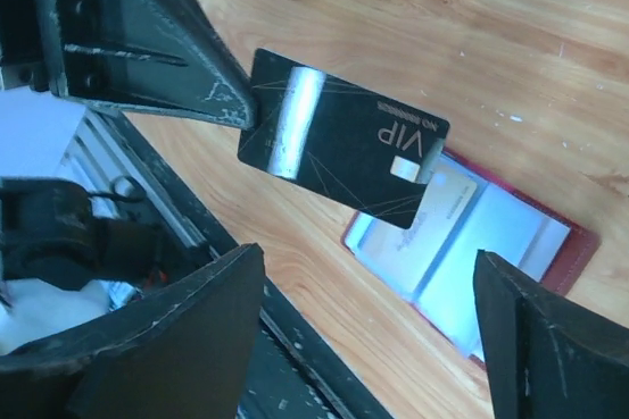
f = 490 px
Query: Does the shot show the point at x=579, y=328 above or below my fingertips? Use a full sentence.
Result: The point at x=579, y=328 appears below the fingertips in the shot.
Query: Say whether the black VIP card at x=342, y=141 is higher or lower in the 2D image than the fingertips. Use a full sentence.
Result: In the 2D image, the black VIP card at x=342, y=141 appears higher than the fingertips.
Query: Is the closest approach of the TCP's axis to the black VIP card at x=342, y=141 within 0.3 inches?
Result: No.
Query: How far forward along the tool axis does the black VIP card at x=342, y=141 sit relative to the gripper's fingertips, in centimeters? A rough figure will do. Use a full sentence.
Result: To be level with the black VIP card at x=342, y=141, the gripper must still advance 7 centimeters.
